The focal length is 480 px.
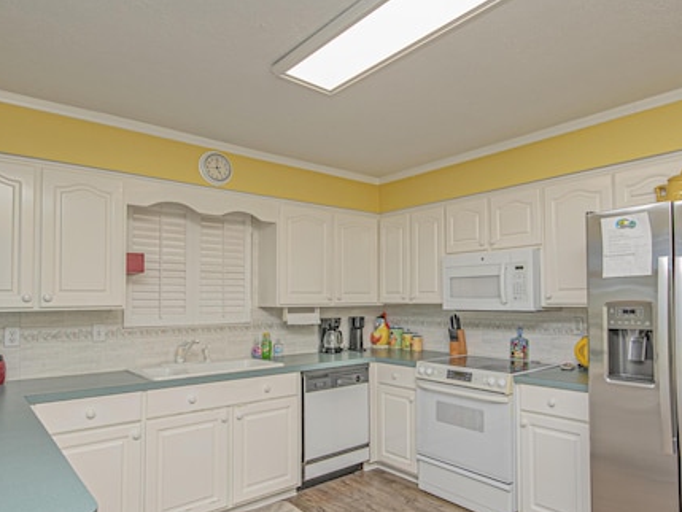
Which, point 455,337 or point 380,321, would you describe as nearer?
point 455,337

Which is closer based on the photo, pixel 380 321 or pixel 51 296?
pixel 51 296

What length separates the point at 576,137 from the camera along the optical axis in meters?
2.90

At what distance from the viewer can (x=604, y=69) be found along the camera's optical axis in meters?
2.26

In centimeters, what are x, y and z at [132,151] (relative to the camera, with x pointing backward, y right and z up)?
(-314, -126, 63)

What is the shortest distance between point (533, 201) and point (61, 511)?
2928mm

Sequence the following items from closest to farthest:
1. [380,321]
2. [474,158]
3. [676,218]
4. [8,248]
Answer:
1. [676,218]
2. [8,248]
3. [474,158]
4. [380,321]

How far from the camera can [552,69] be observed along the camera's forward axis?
2.28 meters

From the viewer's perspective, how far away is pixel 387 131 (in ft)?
10.5

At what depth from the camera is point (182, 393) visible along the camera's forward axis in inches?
110

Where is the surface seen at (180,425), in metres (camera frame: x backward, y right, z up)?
(-2.78, -0.90, -0.97)

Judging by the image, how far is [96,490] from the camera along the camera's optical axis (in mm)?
2508

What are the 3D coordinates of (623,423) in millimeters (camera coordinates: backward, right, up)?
(-1994, 1281, -758)

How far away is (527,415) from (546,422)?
12 cm

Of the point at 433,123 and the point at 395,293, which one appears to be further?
the point at 395,293

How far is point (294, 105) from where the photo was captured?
2841mm

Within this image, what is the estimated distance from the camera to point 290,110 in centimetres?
291

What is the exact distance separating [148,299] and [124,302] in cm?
34

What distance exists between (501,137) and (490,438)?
1994mm

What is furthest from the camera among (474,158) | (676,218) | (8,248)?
(474,158)

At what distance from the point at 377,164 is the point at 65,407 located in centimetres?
272

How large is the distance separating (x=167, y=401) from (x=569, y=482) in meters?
2.26

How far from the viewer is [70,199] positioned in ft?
9.44
